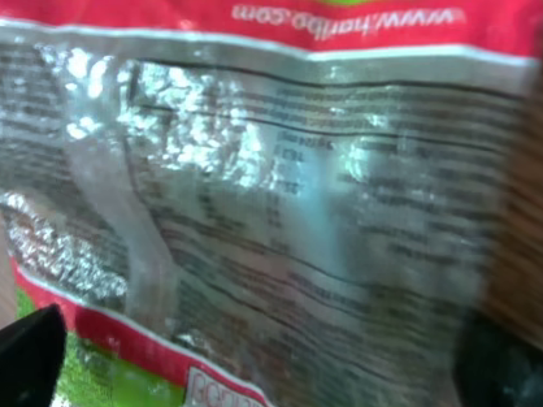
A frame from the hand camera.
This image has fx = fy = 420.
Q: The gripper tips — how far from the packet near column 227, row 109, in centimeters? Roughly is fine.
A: The packet near column 227, row 109 is 5 cm away.
